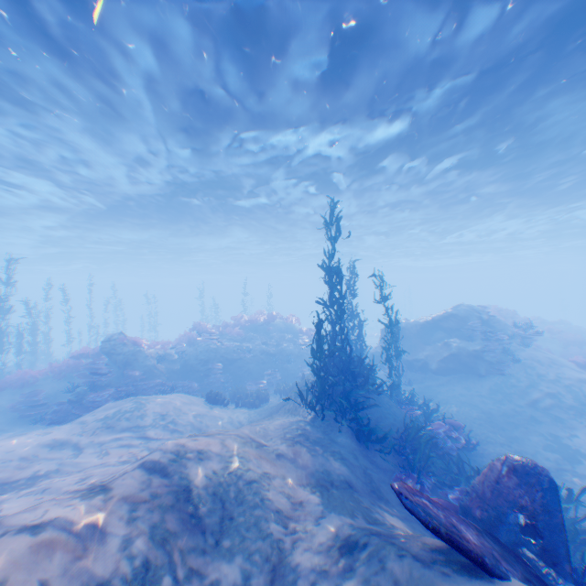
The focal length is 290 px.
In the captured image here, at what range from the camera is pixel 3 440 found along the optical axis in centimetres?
923

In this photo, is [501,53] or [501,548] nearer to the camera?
[501,548]

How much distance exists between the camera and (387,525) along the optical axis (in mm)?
4941

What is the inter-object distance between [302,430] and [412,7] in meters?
11.4

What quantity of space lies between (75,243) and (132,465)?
37.2 meters

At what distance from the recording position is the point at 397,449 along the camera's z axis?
859 centimetres

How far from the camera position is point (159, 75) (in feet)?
32.0

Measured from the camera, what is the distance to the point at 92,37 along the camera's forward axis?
27.3 feet

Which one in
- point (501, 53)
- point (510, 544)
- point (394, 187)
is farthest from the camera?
point (394, 187)

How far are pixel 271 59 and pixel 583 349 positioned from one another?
27.4m

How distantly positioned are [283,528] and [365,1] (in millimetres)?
11534

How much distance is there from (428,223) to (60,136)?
94.0ft

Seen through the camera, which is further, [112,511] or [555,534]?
[555,534]

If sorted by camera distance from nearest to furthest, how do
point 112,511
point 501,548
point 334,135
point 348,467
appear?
point 112,511 → point 501,548 → point 348,467 → point 334,135

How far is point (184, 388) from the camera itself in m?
15.5

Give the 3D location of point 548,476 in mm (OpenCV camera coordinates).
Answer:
(4209, 3030, 4836)

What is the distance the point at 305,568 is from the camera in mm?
3512

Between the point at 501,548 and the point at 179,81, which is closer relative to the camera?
the point at 501,548

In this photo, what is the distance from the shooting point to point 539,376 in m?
14.2

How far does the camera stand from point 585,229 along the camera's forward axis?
3322 cm

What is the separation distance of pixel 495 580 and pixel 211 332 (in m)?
17.2

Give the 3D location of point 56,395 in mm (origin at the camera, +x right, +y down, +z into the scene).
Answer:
(-11701, 5047, 14484)

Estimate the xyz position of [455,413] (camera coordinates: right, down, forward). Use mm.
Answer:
(7168, 5310, 12922)
